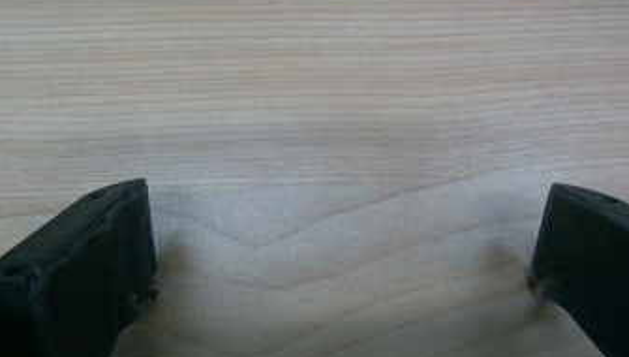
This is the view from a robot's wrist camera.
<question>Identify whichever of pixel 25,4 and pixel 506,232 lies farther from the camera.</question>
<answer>Pixel 25,4 is the farther one.</answer>
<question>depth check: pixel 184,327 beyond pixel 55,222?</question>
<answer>Yes.</answer>
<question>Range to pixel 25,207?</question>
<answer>10cm from the camera.</answer>
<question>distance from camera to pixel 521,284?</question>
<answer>Estimated at 10cm.</answer>
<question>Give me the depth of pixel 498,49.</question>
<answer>Its depth is about 13cm.</answer>
